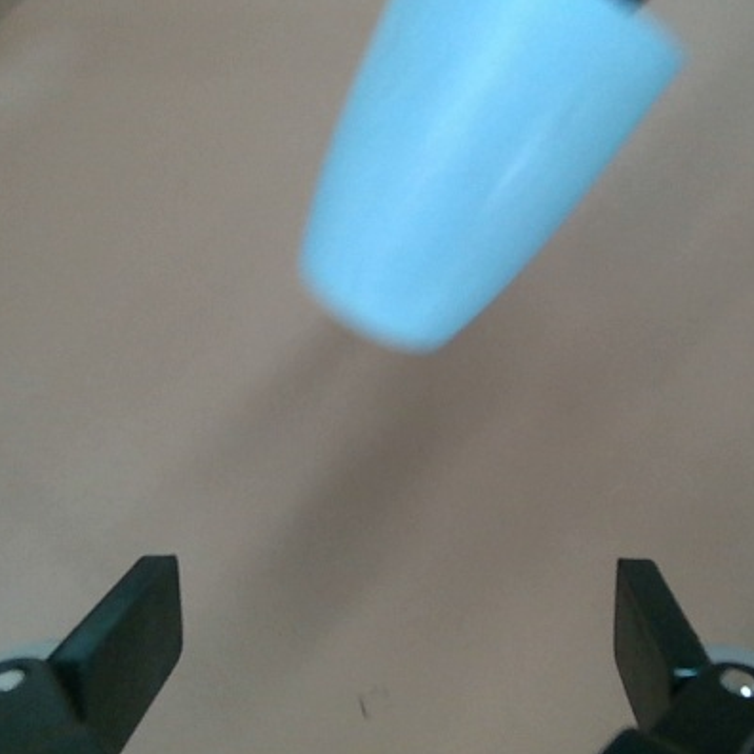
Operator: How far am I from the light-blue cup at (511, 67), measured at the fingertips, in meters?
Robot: About 0.190 m from the light-blue cup at (511, 67).
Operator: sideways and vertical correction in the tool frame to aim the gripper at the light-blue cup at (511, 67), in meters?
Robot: Shift 0.035 m right and 0.146 m up.
